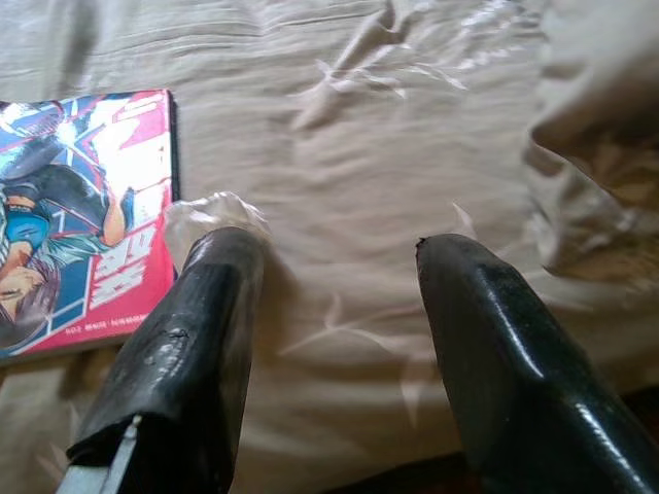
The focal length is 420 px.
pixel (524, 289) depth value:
2.7 inches
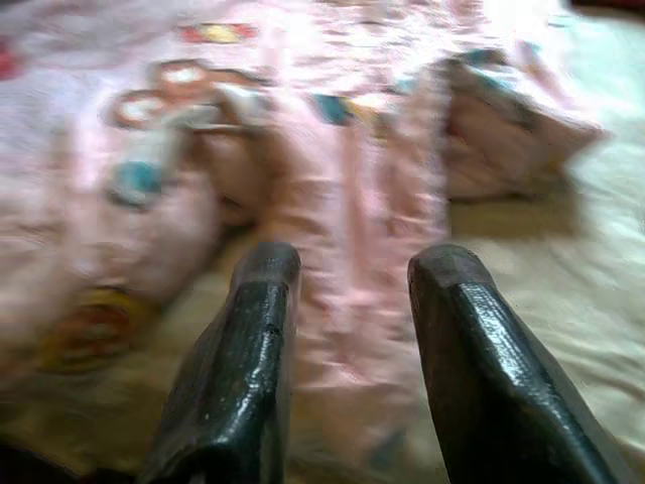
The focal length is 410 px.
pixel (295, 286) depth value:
3.5 inches
